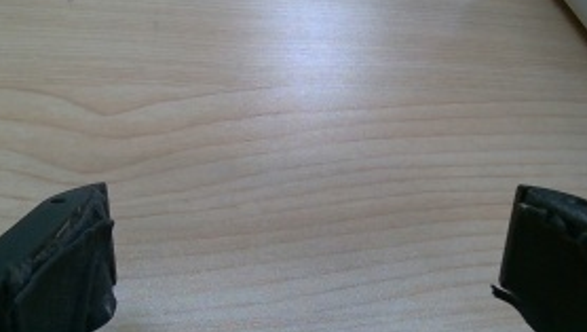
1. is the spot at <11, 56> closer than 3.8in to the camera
no
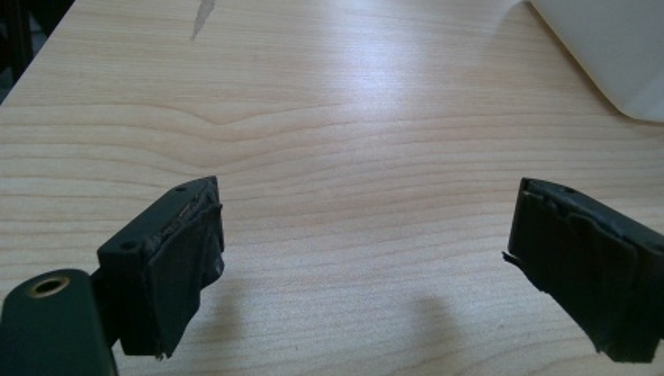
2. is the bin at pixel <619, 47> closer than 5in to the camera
no
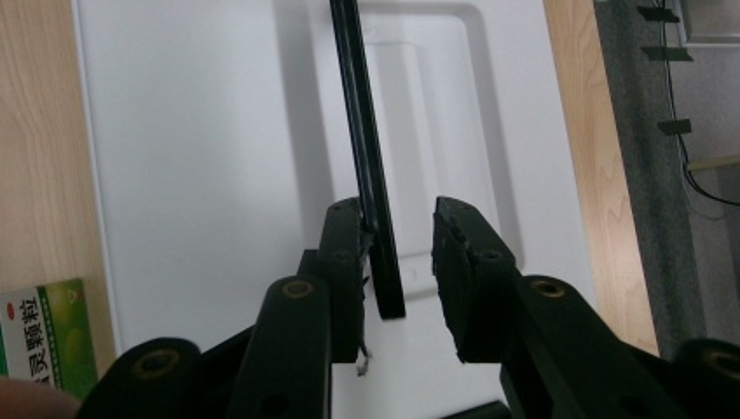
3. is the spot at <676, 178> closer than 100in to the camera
yes
